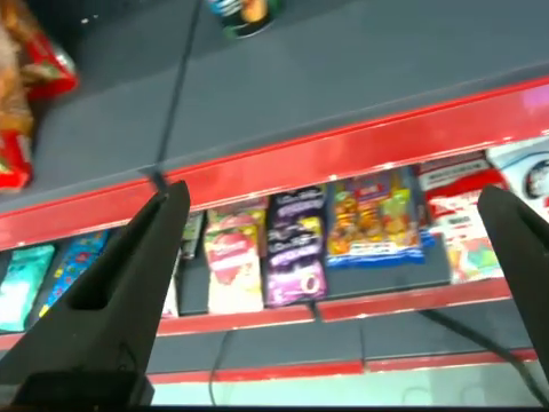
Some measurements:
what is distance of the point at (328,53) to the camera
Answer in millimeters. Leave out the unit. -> 325
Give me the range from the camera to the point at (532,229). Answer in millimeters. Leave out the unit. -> 99
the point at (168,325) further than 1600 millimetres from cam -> No.
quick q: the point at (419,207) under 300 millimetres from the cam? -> No.
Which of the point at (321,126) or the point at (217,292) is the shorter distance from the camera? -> point at (321,126)
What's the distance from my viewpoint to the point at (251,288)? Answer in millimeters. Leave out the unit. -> 707
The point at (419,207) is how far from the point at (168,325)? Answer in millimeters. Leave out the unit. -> 535
